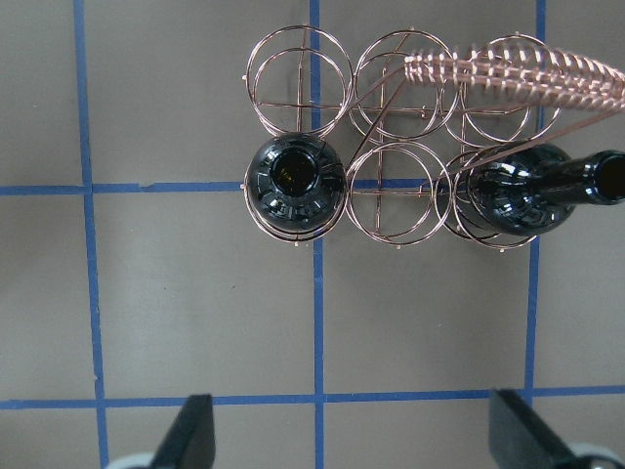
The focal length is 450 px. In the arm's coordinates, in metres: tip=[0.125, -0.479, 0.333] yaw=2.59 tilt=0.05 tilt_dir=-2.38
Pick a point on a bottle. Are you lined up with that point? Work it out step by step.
Bottle: at (296, 190)
Spot straight below the gripper: (323, 273)
Error right in the image ≈ -0.020 m
Error up in the image ≈ 0.078 m
Image right, in the arm's axes = (cos(yaw), sin(yaw)) = (cos(2.59), sin(2.59)) = (-0.852, 0.524)
Image up, in the arm's axes = (-sin(yaw), cos(yaw)) = (-0.524, -0.852)
Move = error right × image right + error up × image up = -0.020 × (-0.852, 0.524) + 0.078 × (-0.524, -0.852) = (-0.024, -0.077) m
New position = tip + move = (0.125, -0.479) + (-0.024, -0.077) = (0.101, -0.556) m
Length of the move = √((-0.024)² + (-0.077)²) = 0.081 m
Lined up (within 0.02 m)? 0.081 ≥ 0.02, so no
